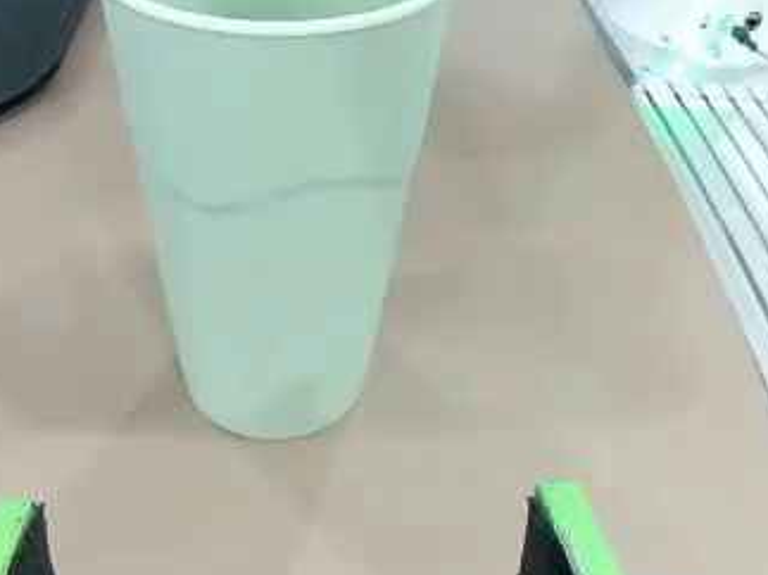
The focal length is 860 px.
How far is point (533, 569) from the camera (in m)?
0.13
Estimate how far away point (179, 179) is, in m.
0.21
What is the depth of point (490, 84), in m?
0.45
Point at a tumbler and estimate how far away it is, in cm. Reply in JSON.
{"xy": [272, 153], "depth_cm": 19.6}
